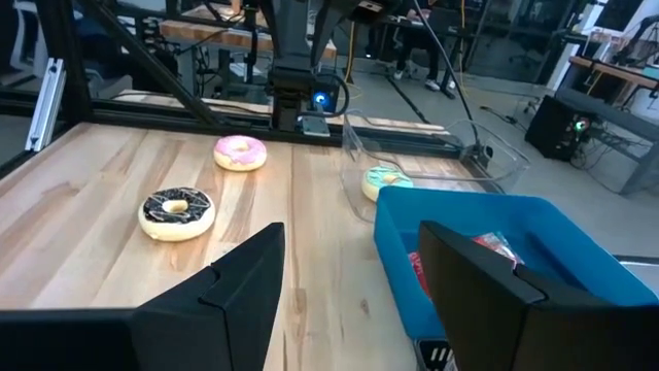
Seen from the wrist camera, the pink doughnut seen at x=241, y=154 is offset from the fingertips by 15 centimeters left.
The mint-iced donut seen at x=381, y=176 is located 40 centimeters from the end effector's fingertips.
Along where the gripper points, the separation between its tips and the pink doughnut seen at x=241, y=154 is 41 centimeters.
